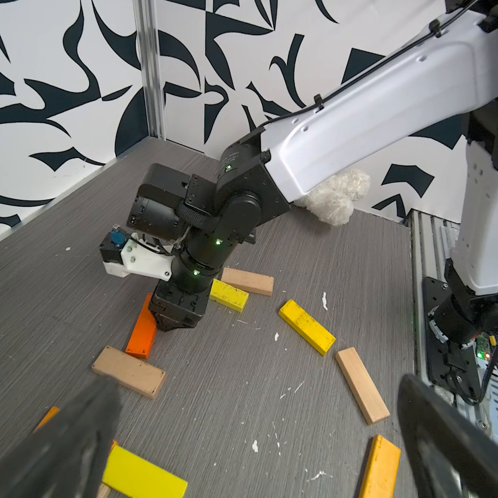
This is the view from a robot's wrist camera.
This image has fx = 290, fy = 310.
The along-axis distance from the fingertips to the yellow block at (301, 321) works out to 11 in.
The left/right displacement of the yellow block at (301, 321) relative to the tool tip is 3 in to the right.
The gap between the jaw tips and the yellow plank at (384, 456) is about 14 in.
With the gripper as reference, the tan plank at (370, 402) sits to the right.
